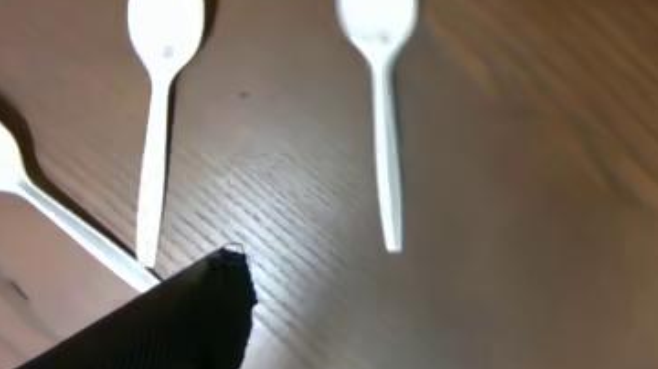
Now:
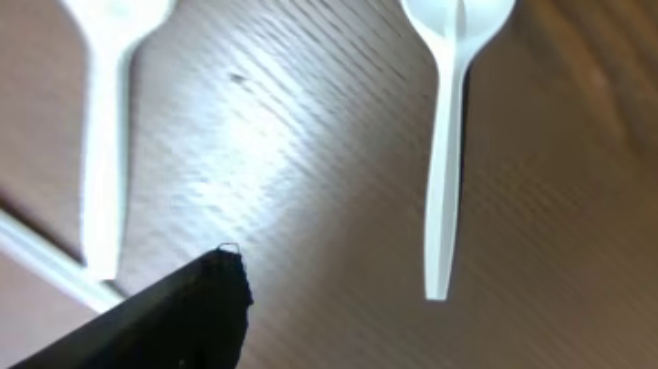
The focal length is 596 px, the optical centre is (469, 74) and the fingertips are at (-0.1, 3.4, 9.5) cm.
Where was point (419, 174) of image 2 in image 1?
[369, 149]
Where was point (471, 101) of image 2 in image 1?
[399, 89]
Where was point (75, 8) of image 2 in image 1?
[141, 55]
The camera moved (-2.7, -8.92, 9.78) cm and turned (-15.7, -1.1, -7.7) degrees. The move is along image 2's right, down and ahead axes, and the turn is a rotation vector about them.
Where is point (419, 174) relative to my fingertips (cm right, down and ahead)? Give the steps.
In image 1: (369, 149)
Lens distortion: small
With the camera's turn undone = (369, 149) rotated by (15.7, 1.1, 7.7) degrees = (382, -28)
Parallax in y = -28 - 174 = -202 px
Pixels from centre = -28 - 74 = -102 px
Depth = (focal length * move down - pixels from centre * move ahead) / parallax = (596 * (-8.92) - (-102) * 9.78) / (-202) = (-5316.32 - (-997.56)) / (-202) = -4318.76 / (-202) = 21.4 cm
Right of the camera = (x - centre x) * depth / focal length = (419 - 469) * 21.4 / 596 = -1.8 cm
Down from the camera = (y - centre y) * depth / focal length = (174 - 74) * 21.4 / 596 = 3.6 cm
Offset = (right, down, depth) - fingertips = (-1.8, 3.6, 21.4) - (-0.1, 3.4, 9.5) = (-1.7, 0.2, 11.9) cm
If I closed now, would that point be between the fingertips? no
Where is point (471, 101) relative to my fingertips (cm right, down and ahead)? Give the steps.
In image 1: (399, 89)
Lens distortion: small
With the camera's turn undone = (399, 89) rotated by (15.7, 1.1, 7.7) degrees = (418, -86)
Parallax in y = -86 - 101 = -187 px
Pixels from centre = -86 - 74 = -160 px
Depth = (focal length * move down - pixels from centre * move ahead) / parallax = (596 * (-8.92) - (-160) * 9.78) / (-187) = (-5316.32 - (-1564.8)) / (-187) = -3751.52 / (-187) = 20.1 cm
Right of the camera = (x - centre x) * depth / focal length = (471 - 469) * 20.1 / 596 = 0.1 cm
Down from the camera = (y - centre y) * depth / focal length = (101 - 74) * 20.1 / 596 = 0.9 cm
Offset = (right, down, depth) - fingertips = (0.1, 0.9, 20.1) - (-0.1, 3.4, 9.5) = (0.2, -2.5, 10.6) cm
If I closed now, would that point be between the fingertips? no
